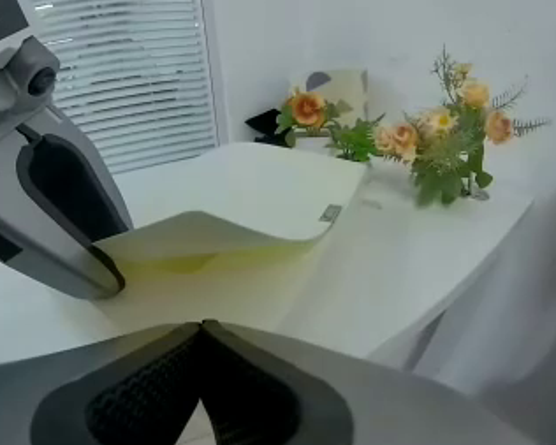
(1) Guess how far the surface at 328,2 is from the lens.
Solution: 53.2 centimeters from the camera.
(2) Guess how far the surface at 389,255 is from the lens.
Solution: 26.7 centimeters from the camera.
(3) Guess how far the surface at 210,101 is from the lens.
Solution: 62.8 centimeters from the camera.
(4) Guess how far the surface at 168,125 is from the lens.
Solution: 60.9 centimeters from the camera.
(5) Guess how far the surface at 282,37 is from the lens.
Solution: 61.4 centimeters from the camera.
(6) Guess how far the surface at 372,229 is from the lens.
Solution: 31.0 centimeters from the camera.
